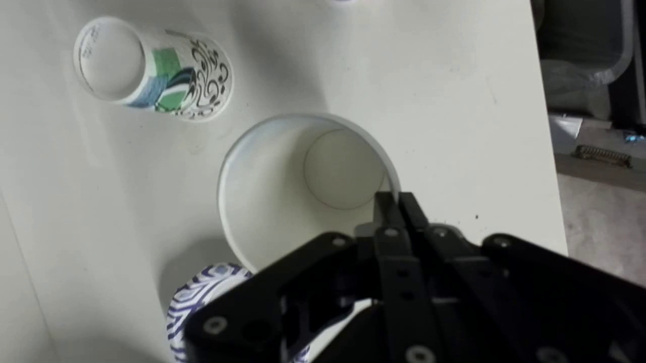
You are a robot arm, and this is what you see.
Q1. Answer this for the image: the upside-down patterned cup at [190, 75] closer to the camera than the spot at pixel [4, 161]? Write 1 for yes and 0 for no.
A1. 1

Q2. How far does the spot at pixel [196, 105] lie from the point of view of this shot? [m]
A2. 0.332

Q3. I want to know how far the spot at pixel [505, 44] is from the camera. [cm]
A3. 32.0

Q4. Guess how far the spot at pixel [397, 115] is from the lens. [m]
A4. 0.345

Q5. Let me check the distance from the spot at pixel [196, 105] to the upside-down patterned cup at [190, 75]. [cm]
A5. 3.6

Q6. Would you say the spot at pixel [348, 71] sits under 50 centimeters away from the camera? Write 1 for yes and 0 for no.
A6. 1

